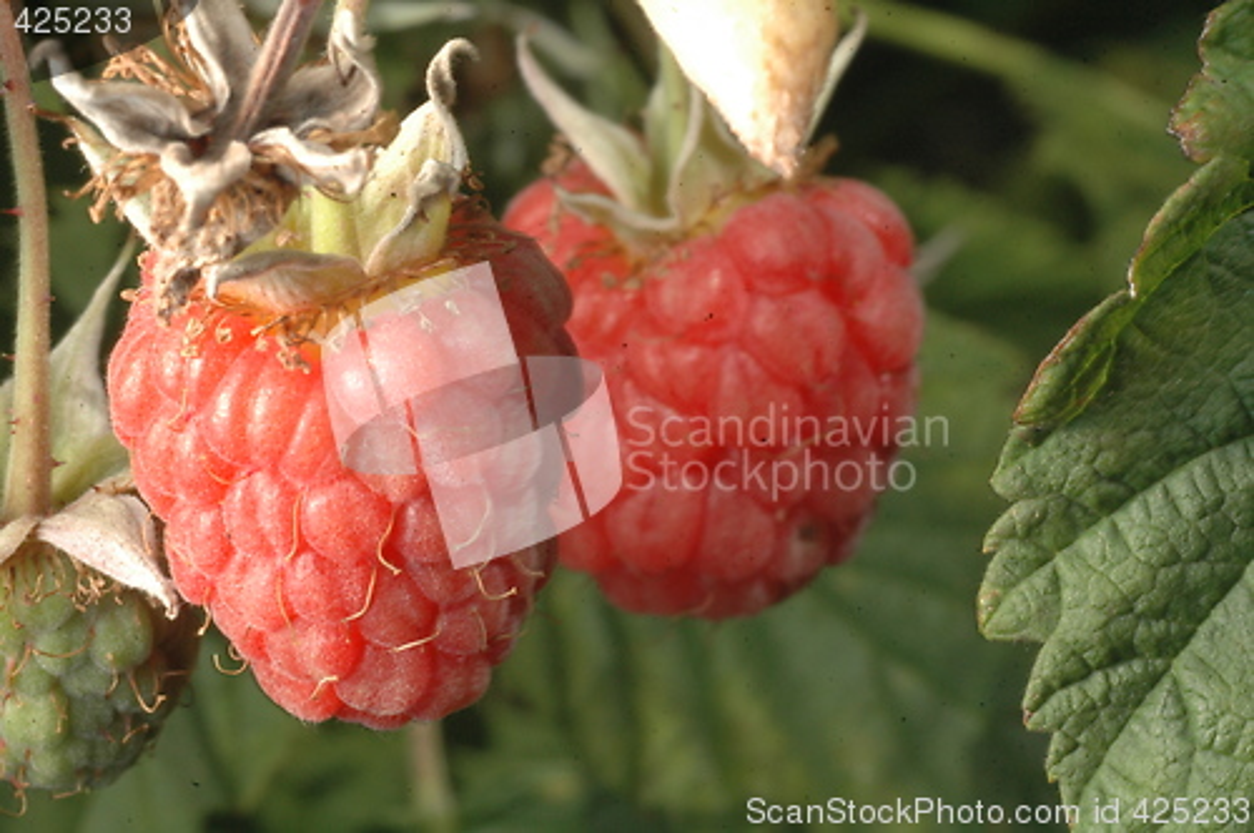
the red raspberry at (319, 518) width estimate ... 1.8 cm
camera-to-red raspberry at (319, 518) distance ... 9.8 cm
